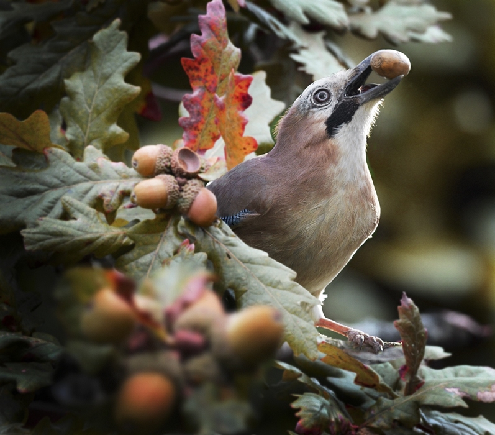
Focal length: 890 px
> Determine the distance from the bird at (313,184) to the acorn cluster at (177,346). I need it in meters.
Approximately 0.345 metres.
> Length of the acorn cluster at (177,346)? I need it in meters.
Approximately 0.066 metres.
> Can I get the width of the acorn at (254,334)? I need it in meters.
Approximately 0.019 metres.
> What's the minimum gripper opening that fits around the bird? I need it in meters.
Approximately 0.110 metres.
> From the camera, how far is the acorn at (254,334)? I need it in meters.
Approximately 0.296 metres.
